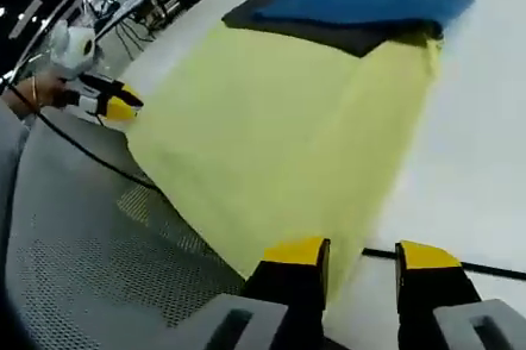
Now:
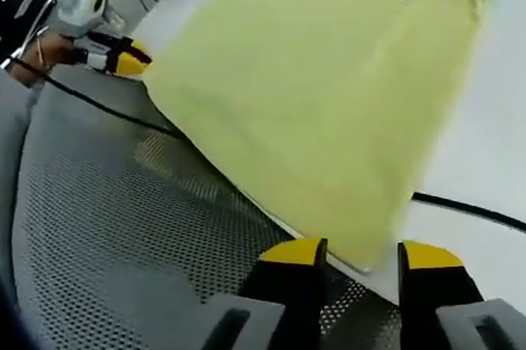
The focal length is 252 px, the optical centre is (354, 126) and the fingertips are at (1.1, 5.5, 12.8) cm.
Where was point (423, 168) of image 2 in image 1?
[373, 225]
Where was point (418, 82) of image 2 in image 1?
[369, 142]
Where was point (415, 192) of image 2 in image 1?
[365, 248]
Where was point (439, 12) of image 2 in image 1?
[393, 68]
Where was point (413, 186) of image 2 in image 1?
[362, 243]
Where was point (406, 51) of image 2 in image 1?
[359, 111]
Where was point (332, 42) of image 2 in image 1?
[291, 105]
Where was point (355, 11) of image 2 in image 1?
[313, 73]
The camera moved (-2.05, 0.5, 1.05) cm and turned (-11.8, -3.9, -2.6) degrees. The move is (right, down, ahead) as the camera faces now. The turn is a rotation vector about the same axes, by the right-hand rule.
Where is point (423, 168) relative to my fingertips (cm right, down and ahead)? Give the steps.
Same point in image 1: (373, 225)
Lens distortion: small
With the camera's turn undone = (373, 225) rotated by (11.8, 3.9, 2.6) degrees = (386, 170)
Parallax in x = 386 - 423 = -37 px
Pixels from centre = 386 - 354 = 32 px
Depth = (focal length * move right - pixels from centre * move ahead) / parallax = (252 * (-2.05) - 32 * 1.05) / (-37) = (-516.6 - 33.6) / (-37) = -550.2 / (-37) = 14.9 cm
Right of the camera ≈ 4.2 cm
Down from the camera ≈ 2.6 cm
From the fingertips = (right, down, depth) - fingertips = (4.2, 2.6, 14.9) - (1.1, 5.5, 12.8) = (3.1, -2.9, 2.1) cm
If I closed now, would that point be between the fingertips? no
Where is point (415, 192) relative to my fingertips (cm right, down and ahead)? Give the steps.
Same point in image 1: (365, 248)
Lens distortion: significant, but it mostly cancels in the depth
With the camera's turn undone = (365, 248) rotated by (11.8, 3.9, 2.6) degrees = (377, 190)
Parallax in x = 377 - 415 = -38 px
Pixels from centre = 377 - 354 = 23 px
Depth = (focal length * move right - pixels from centre * move ahead) / parallax = (252 * (-2.05) - 23 * 1.05) / (-38) = (-516.6 - 24.15) / (-38) = -540.75 / (-38) = 14.2 cm
Right of the camera ≈ 3.6 cm
Down from the camera ≈ 3.9 cm
From the fingertips = (right, down, depth) - fingertips = (3.6, 3.9, 14.2) - (1.1, 5.5, 12.8) = (2.5, -1.6, 1.4) cm
If I closed now, would that point be between the fingertips? maybe
